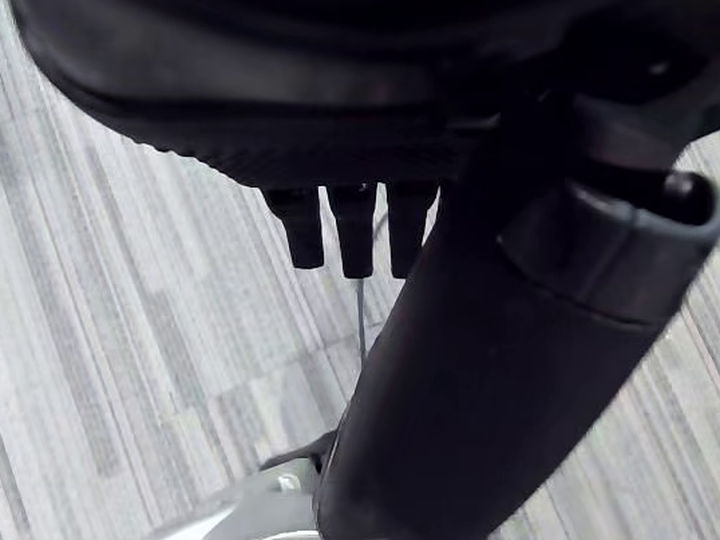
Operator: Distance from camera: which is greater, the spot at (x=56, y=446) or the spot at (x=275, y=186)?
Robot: The spot at (x=56, y=446).
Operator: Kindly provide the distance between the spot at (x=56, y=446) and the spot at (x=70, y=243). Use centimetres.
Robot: 26.6 cm.
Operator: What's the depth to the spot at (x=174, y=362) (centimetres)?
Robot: 56.7 cm.
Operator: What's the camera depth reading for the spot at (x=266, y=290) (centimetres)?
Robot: 58.5 cm.
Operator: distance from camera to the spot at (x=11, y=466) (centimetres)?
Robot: 53.9 cm.
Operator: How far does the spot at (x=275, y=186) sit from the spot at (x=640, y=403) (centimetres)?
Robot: 74.5 cm.
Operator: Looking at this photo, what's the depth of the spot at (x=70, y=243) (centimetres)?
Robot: 58.4 cm.
